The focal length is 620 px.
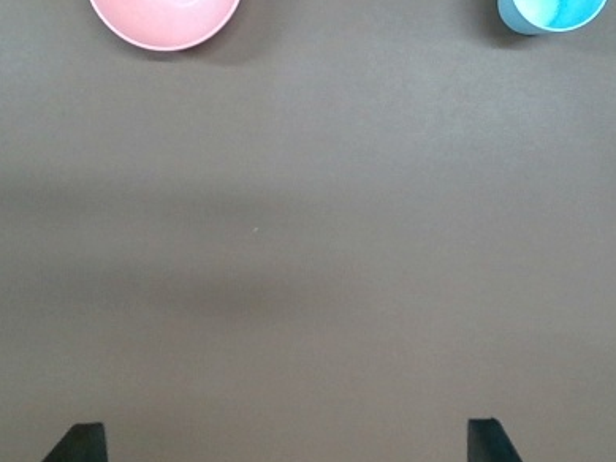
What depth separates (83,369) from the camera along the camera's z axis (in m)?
0.60

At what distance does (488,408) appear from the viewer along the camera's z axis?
1.910 feet

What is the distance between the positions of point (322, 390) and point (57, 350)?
257mm

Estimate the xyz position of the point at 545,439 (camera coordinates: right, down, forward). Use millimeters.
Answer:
(227, 199, 584)

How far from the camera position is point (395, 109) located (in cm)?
54.1

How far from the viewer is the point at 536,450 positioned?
58.6 cm

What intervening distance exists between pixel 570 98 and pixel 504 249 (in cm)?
14.6

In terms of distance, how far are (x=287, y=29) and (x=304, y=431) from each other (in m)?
0.38

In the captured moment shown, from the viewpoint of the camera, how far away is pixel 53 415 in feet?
2.01

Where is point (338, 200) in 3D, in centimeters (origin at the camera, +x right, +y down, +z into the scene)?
(2.8, -2.9, 55.8)

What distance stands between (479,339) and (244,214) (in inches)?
9.73

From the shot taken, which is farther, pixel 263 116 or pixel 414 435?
pixel 414 435

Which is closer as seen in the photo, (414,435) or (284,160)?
(284,160)

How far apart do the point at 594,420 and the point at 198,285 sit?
396mm

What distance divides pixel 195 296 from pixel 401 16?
0.32 meters

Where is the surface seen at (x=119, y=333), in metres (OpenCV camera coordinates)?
(-0.179, 0.097, 0.593)

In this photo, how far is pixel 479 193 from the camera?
54.9 centimetres

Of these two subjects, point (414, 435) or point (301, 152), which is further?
point (414, 435)

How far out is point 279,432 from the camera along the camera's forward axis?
600 mm

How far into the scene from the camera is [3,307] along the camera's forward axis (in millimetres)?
597

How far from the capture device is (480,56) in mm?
529
